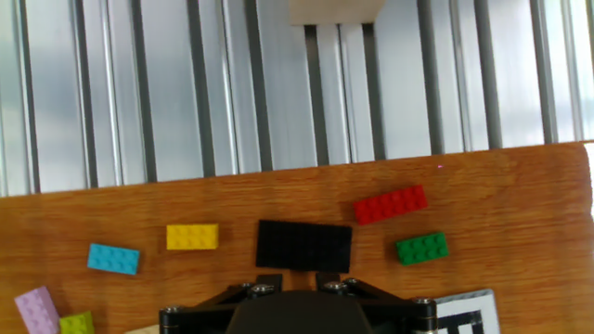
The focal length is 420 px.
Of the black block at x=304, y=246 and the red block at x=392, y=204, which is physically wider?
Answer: the black block
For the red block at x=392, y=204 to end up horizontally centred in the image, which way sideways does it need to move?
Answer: left
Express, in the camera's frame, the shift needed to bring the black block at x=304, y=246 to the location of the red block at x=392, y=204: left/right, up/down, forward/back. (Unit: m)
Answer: 0.058 m to the right / 0.029 m up / 0.005 m back
